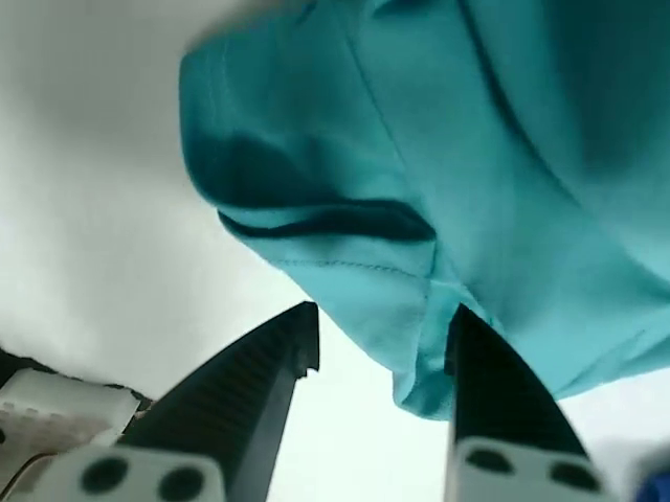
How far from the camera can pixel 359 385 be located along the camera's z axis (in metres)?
0.18

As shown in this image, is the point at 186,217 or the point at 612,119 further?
the point at 186,217

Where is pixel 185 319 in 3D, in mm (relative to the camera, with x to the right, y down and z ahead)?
(-59, 25, 174)

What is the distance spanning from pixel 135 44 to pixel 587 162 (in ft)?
0.39

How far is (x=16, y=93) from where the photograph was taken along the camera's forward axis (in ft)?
0.44

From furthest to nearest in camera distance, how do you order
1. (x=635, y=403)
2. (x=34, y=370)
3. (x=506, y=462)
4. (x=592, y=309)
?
(x=34, y=370)
(x=635, y=403)
(x=592, y=309)
(x=506, y=462)

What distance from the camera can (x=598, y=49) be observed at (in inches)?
4.19

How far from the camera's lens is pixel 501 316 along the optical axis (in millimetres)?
138

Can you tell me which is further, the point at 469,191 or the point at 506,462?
the point at 469,191

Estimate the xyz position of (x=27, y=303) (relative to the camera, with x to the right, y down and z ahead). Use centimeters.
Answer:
(-12.2, 2.0, 18.1)

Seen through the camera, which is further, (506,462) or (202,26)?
(202,26)

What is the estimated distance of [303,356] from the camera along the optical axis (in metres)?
0.12

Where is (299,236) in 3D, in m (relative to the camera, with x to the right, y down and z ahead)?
(-0.013, -0.004, 0.135)

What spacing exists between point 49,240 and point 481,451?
0.508ft

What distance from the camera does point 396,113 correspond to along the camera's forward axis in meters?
0.12

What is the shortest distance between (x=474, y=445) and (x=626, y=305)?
8.2 cm

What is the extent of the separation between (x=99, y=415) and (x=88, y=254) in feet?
0.25

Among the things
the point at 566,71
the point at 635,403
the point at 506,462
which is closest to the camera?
the point at 506,462

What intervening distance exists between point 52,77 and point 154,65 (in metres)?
0.03

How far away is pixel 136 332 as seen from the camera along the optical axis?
0.595 feet

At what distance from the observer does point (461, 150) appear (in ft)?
0.39

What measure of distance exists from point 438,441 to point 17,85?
0.19 m

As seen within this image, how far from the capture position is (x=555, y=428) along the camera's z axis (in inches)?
3.32
